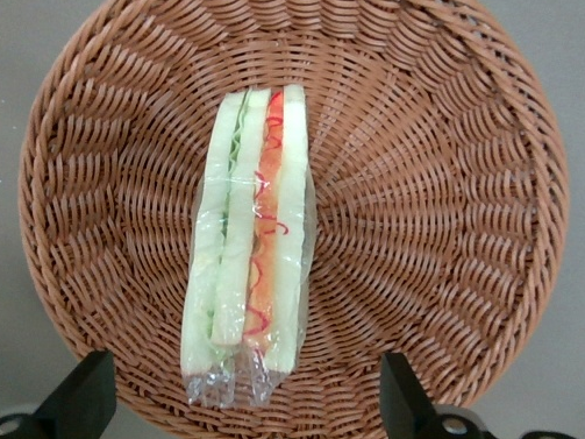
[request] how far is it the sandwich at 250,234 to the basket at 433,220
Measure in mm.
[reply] roughly 130 mm
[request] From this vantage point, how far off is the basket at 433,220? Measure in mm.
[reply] roughly 276 mm
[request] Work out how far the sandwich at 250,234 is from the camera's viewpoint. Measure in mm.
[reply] roughly 199 mm
